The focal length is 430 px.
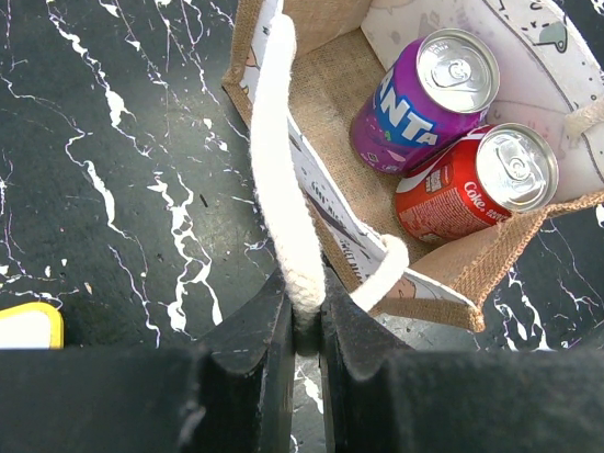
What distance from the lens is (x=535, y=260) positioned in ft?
1.197

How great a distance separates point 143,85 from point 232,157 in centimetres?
8.7

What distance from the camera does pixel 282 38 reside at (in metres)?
0.135

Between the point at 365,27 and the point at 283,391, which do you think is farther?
the point at 365,27

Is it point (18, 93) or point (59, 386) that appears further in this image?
point (18, 93)

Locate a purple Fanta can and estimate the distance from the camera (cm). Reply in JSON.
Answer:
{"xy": [430, 93], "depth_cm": 23.9}

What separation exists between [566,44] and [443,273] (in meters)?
0.138

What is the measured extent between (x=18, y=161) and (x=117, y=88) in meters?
0.087

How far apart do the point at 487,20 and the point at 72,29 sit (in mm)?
295

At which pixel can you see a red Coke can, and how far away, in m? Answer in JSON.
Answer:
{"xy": [479, 179], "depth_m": 0.238}

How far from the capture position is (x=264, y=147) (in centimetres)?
10.5

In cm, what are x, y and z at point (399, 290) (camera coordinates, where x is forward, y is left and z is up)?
(22.9, -5.2, -3.4)

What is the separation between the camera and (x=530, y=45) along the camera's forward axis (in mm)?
237

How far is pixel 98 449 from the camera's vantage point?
0.097 feet

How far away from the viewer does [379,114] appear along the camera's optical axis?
28.3 centimetres

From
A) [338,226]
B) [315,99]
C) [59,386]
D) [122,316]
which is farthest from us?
[315,99]

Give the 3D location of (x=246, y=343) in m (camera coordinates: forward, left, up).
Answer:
(0.082, 0.011, -0.022)

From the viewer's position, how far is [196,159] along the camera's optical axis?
1.068 feet

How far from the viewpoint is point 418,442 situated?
0.031 meters
